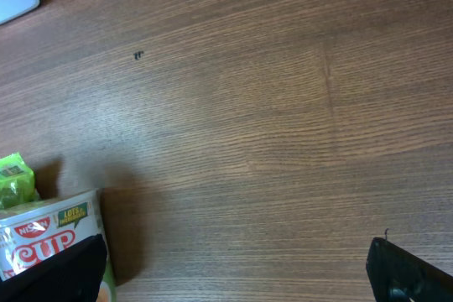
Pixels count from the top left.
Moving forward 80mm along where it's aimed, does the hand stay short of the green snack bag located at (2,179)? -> Yes.
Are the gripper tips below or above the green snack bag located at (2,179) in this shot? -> Below.
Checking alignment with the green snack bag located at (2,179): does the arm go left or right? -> Left.
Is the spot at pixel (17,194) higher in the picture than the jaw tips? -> Yes.
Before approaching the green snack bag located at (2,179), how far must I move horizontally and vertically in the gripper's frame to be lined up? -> 228mm left, 64mm down.
